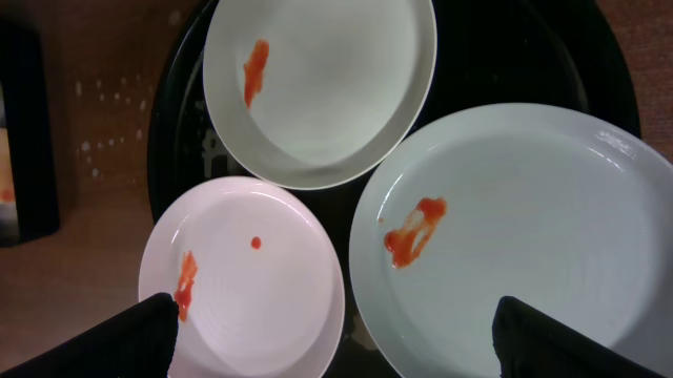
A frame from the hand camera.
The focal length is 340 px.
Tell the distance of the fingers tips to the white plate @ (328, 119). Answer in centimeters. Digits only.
19.1

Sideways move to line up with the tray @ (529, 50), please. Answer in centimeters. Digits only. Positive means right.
+12.0

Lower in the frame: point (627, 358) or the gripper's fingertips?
point (627, 358)

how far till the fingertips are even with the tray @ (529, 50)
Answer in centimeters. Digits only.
15.5

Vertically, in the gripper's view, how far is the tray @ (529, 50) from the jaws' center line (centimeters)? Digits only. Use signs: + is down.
-6.2

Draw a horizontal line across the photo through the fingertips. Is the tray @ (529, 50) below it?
no

